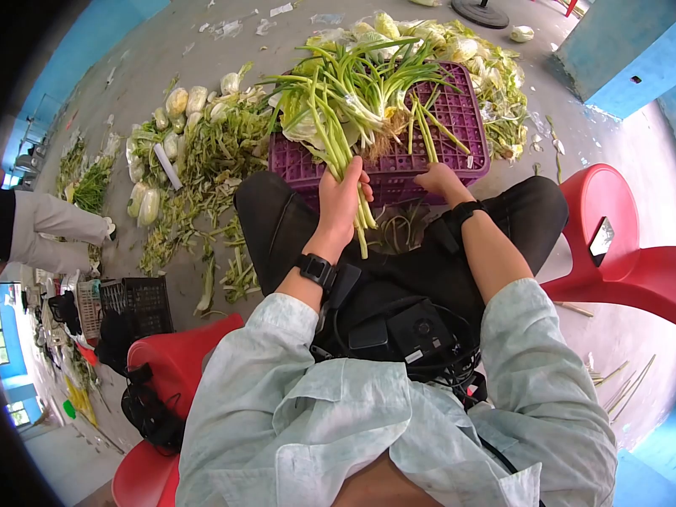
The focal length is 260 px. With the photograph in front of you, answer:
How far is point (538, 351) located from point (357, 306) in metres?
0.27

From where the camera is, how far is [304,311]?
0.36 m

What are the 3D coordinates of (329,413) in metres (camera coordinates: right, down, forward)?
(-0.012, 0.143, 0.202)

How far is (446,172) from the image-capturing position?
0.46 metres

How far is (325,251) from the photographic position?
383 mm

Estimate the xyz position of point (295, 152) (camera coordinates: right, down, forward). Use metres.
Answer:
(-0.121, -0.273, 0.667)

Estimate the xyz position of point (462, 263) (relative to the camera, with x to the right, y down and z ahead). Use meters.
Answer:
(0.207, 0.017, 0.401)

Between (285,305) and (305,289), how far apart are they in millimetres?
38

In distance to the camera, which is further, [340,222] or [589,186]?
[589,186]

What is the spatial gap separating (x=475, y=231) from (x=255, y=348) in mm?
366

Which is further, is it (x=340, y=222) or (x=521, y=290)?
(x=340, y=222)

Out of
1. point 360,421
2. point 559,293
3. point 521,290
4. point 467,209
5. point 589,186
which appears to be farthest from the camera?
point 559,293

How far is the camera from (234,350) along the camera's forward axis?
32.8 cm

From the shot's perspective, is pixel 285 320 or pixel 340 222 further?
pixel 340 222

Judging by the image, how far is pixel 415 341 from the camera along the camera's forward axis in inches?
13.46

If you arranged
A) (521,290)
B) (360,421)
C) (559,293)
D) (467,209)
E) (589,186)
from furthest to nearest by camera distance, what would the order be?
(559,293) > (589,186) > (467,209) > (521,290) > (360,421)

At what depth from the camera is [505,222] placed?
0.38m

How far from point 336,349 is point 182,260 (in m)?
1.12

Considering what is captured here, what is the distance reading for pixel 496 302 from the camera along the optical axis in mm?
302

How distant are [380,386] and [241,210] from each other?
45.0 centimetres

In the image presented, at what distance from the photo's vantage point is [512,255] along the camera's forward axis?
30.9 centimetres

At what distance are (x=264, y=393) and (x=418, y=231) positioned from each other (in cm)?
83.7

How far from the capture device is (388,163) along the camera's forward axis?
0.62 meters
